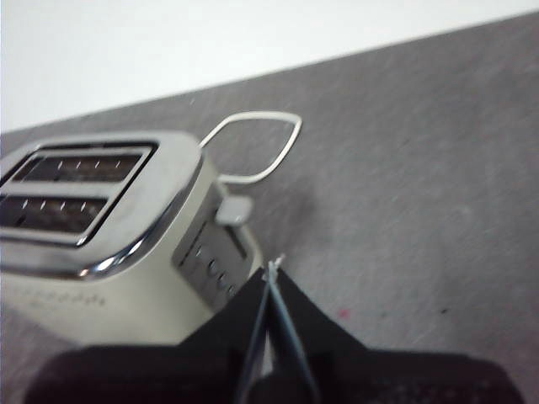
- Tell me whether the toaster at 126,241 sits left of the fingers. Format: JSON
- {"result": true}
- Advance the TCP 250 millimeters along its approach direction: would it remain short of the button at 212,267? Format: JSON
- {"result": false}
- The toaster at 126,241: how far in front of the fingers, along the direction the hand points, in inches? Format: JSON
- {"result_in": 4}
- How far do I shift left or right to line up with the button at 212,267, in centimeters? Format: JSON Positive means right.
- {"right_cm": -5}
